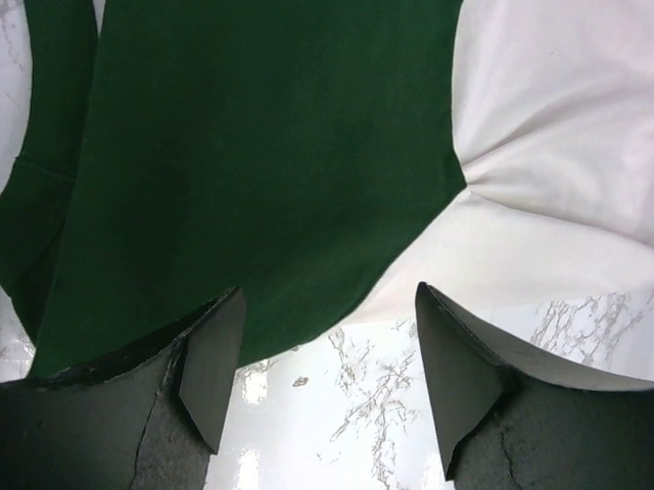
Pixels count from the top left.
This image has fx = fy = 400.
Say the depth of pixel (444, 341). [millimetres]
Somewhere near 112 millimetres.
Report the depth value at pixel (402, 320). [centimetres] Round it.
I'd say 29 centimetres.
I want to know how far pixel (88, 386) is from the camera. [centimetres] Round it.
Maybe 6 centimetres.
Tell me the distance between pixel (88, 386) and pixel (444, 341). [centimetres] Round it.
About 9 centimetres, straight-line.
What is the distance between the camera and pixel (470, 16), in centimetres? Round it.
26 centimetres or so.
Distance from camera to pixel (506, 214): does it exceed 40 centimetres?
No
